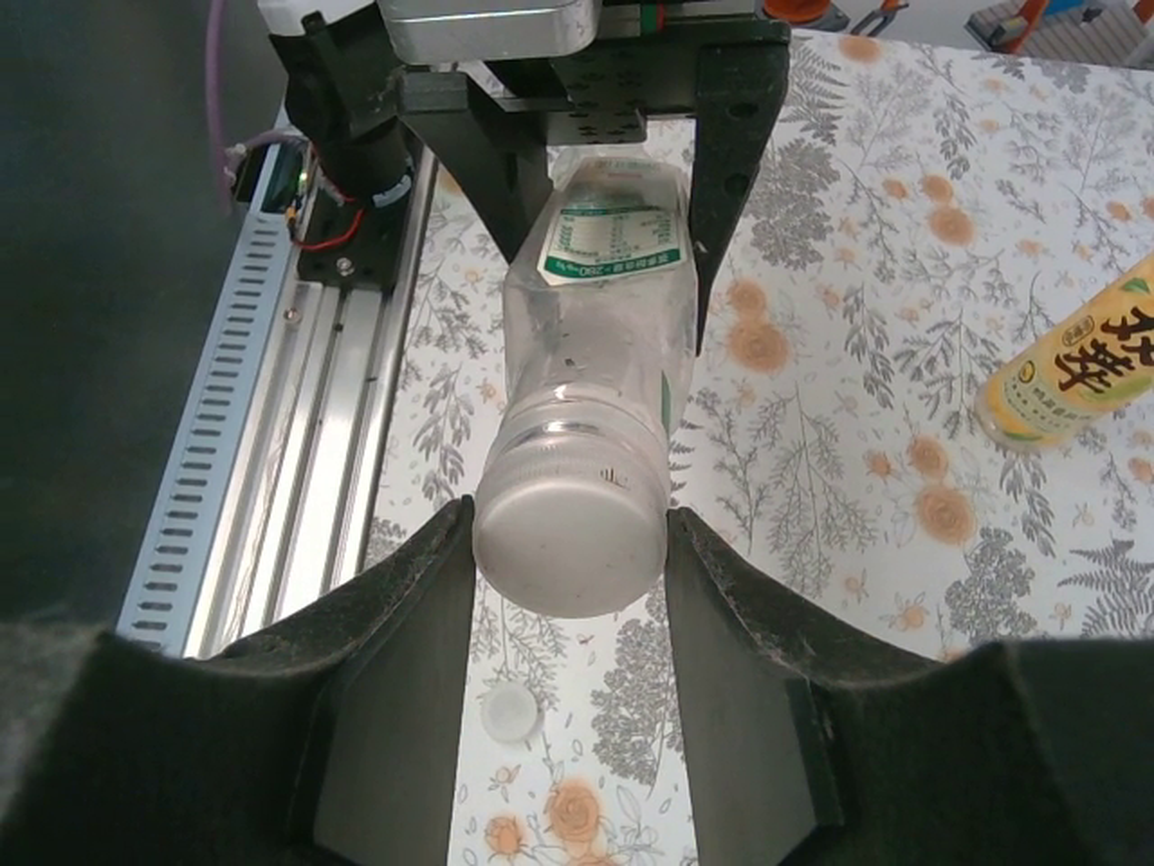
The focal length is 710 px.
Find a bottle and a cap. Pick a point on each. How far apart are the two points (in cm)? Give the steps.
Bottle: pixel (603, 275), depth ≈ 20.1 cm
Cap: pixel (570, 506), depth ≈ 13.2 cm
Gap in the image plane ≈ 5.9 cm
Depth gap = 20.1 − 13.2 = 6.9 cm
Total distance = √(gap in the image plane² + depth gap²) = √(5.9² + 6.9²) = 9.1 cm
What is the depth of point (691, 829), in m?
0.388
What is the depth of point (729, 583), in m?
0.100
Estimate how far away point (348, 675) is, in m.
0.064
